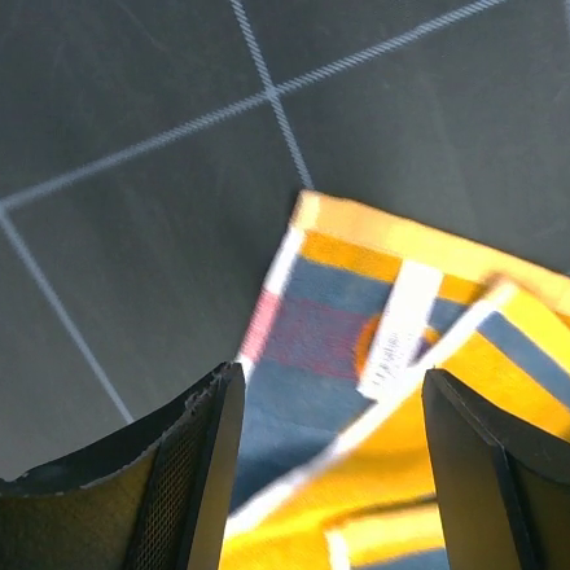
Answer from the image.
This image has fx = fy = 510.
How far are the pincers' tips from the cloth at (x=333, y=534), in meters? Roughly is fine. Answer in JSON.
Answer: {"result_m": 0.11}
